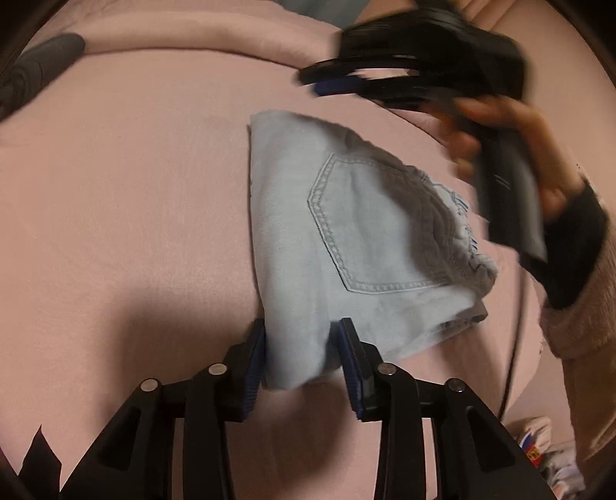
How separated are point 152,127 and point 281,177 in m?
0.167

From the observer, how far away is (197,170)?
7.51 inches

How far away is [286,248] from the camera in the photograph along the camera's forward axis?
15.5 cm

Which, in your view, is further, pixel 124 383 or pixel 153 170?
pixel 153 170

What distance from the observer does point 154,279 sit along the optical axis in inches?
5.51

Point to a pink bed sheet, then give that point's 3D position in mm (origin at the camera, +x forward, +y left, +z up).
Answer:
(127, 211), at (146, 143, 40)

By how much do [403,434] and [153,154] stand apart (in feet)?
0.858

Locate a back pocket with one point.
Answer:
(370, 227)

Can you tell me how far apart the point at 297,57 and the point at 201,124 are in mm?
336

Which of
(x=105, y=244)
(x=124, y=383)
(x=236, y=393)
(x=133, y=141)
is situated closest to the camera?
(x=236, y=393)

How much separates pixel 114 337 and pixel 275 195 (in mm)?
153

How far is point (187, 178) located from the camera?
0.183 metres

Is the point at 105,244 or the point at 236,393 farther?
the point at 105,244

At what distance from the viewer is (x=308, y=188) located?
178mm

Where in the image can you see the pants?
(347, 238)

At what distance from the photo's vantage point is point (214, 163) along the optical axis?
0.202 m

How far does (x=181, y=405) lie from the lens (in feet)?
0.212

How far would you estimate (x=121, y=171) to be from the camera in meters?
0.154

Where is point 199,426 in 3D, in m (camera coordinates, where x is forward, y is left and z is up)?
(0.052, 0.031, -0.048)

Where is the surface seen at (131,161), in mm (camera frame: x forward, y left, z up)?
(162, 164, 94)
